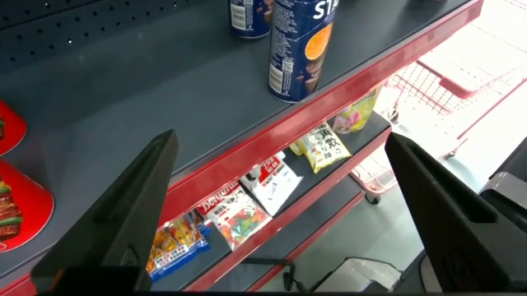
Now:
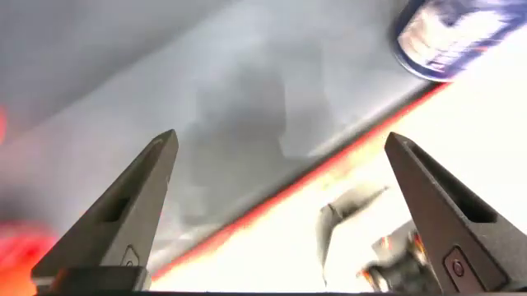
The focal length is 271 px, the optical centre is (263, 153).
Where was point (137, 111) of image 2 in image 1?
[124, 119]
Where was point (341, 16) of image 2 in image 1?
[253, 71]
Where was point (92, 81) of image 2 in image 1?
[96, 105]
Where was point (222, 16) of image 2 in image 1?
[184, 72]
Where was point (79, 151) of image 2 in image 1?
[79, 142]
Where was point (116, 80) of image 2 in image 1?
[112, 104]
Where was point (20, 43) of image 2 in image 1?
[49, 88]
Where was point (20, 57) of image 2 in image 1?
[47, 95]
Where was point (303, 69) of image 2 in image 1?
[231, 95]
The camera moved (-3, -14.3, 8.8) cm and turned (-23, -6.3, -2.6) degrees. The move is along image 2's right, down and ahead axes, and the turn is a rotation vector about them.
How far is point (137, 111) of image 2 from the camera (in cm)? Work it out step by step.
Match in image 1: (124, 119)
Lens distortion: small
Without the rotation = (124, 119) rotated by (23, 6.3, 2.6) degrees = (147, -6)
Shift in y = -6 − 111 = -117 px
Pixels from centre = -6 − 153 = -159 px
Depth = (focal length × move down − pixels from centre × move ahead) / shift = (271 × (-14.3) − (-159) × 8.8) / (-117) = (-3875.3 − (-1399.2)) / (-117) = -2476.1 / (-117) = 21.2 cm
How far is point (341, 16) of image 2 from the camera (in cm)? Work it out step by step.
Match in image 1: (253, 71)
Lens distortion: small
Without the rotation = (253, 71) rotated by (23, 6.3, 2.6) degrees = (292, -73)
Shift in y = -73 − 16 = -89 px
Pixels from centre = -73 − 153 = -226 px
Depth = (focal length × move down − pixels from centre × move ahead) / shift = (271 × (-14.3) − (-226) × 8.8) / (-89) = (-3875.3 − (-1988.8)) / (-89) = -1886.5 / (-89) = 21.2 cm
